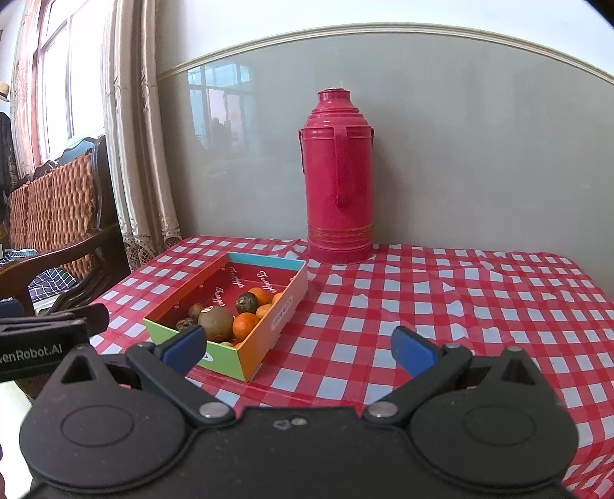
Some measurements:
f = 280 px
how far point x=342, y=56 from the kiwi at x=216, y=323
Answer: 64.5 centimetres
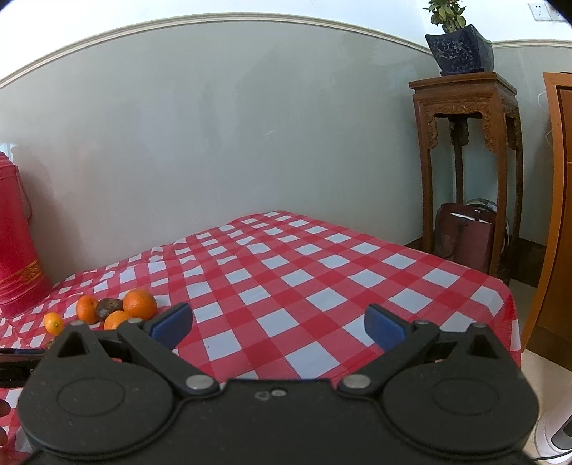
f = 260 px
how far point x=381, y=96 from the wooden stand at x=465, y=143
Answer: 40.5 centimetres
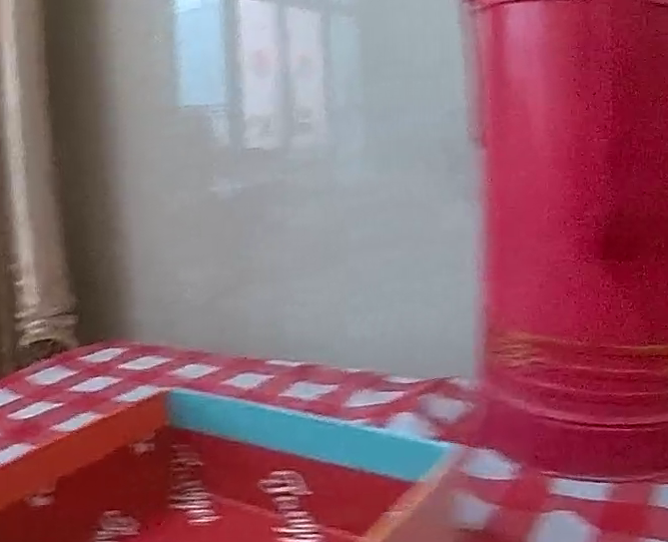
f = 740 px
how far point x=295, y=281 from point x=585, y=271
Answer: 32.1 centimetres
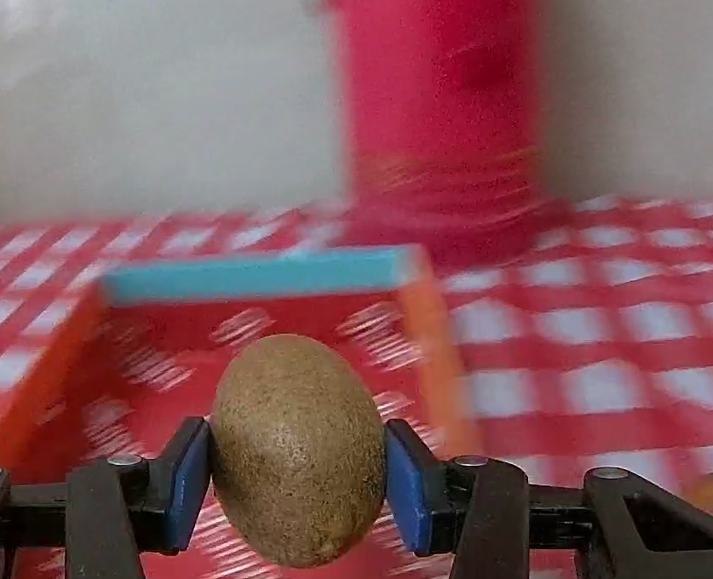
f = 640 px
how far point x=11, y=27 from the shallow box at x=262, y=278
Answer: 42.8 centimetres
